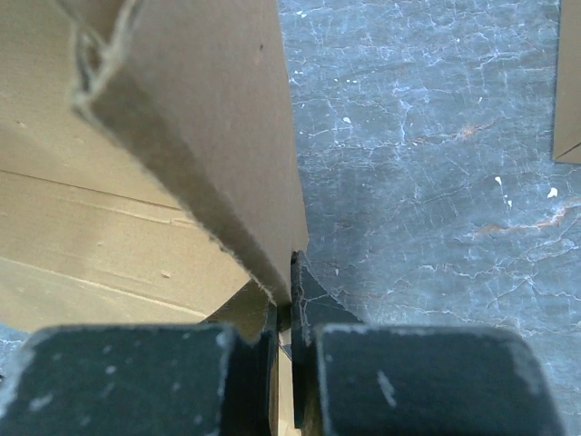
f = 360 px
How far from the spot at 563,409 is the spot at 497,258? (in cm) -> It's about 13.1 cm.
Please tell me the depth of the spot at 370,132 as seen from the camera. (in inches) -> 14.7 in or so.
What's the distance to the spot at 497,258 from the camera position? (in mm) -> Its depth is about 325 mm.
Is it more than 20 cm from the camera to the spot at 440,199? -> Yes
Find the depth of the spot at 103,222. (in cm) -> 22.1 cm.
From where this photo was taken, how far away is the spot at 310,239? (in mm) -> 362 mm or so.
